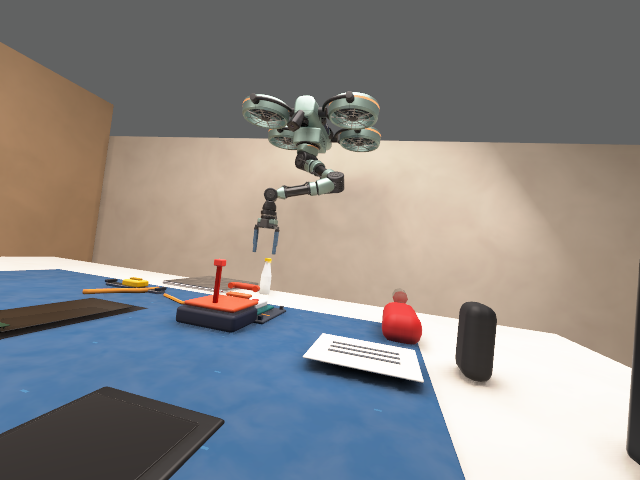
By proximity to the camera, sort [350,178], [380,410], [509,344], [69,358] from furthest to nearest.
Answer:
[350,178] → [509,344] → [69,358] → [380,410]

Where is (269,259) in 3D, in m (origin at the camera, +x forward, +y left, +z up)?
(1.102, 0.196, -0.076)

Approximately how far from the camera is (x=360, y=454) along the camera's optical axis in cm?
26.6

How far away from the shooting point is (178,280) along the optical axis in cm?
111.2

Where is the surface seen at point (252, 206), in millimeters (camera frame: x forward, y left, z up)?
(2306, 549, 272)

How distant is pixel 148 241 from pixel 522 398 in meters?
2.787

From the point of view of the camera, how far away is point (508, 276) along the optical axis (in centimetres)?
184.8

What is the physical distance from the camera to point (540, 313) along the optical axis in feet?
5.886

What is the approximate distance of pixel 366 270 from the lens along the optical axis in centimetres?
206.3

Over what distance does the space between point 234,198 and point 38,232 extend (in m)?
1.536

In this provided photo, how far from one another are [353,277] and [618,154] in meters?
1.815

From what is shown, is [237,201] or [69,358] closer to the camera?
[69,358]

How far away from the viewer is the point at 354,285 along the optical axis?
2076 mm

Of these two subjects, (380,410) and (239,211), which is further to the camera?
(239,211)

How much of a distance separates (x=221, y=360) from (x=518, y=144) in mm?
2216

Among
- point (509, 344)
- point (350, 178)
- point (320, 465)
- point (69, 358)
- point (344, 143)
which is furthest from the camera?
point (350, 178)

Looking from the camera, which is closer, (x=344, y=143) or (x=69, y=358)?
(x=69, y=358)

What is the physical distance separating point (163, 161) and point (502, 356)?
9.166 feet

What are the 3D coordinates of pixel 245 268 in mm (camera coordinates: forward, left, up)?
(2287, 600, -230)

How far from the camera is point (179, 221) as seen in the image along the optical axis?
246.0cm

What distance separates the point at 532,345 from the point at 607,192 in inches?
64.79

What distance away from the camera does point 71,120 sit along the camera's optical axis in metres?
2.374

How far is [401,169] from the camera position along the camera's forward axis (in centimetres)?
204.9
